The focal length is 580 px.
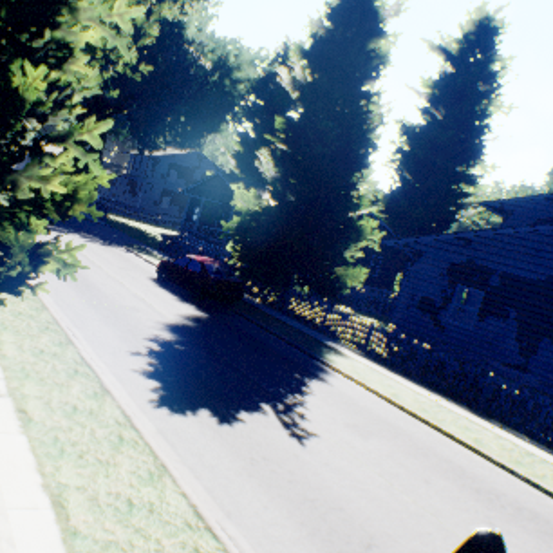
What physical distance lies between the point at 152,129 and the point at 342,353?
40.8 meters

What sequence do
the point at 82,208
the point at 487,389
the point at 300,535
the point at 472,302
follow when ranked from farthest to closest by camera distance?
the point at 472,302 > the point at 487,389 > the point at 82,208 > the point at 300,535

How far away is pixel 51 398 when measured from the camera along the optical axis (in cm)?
928

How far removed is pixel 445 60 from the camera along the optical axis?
51753 mm

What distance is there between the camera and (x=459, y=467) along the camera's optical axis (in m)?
13.5

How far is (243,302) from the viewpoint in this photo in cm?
2642

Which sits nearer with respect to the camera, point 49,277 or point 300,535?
point 300,535

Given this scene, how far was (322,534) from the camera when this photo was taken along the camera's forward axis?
8.44 m

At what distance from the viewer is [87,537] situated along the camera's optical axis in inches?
243

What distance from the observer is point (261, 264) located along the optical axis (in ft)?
85.4

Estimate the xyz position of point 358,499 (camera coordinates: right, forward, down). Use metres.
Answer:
(1.19, 9.98, 3.54)

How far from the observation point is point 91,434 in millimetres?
8534

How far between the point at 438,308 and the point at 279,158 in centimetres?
900

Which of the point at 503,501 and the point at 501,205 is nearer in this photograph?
the point at 503,501

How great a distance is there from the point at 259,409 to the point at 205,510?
16.8 feet

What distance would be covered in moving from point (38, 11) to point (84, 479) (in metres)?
7.62

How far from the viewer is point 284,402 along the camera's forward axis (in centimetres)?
1387

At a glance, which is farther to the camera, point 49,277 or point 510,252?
point 510,252

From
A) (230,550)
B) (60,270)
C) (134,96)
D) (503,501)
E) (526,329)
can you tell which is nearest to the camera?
(230,550)

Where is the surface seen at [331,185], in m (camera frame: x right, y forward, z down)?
(2.22, 26.43, -4.11)

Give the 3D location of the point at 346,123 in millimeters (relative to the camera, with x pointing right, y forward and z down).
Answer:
(2762, 25470, -6590)

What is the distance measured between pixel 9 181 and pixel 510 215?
3020 centimetres

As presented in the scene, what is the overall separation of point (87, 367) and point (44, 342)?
142cm
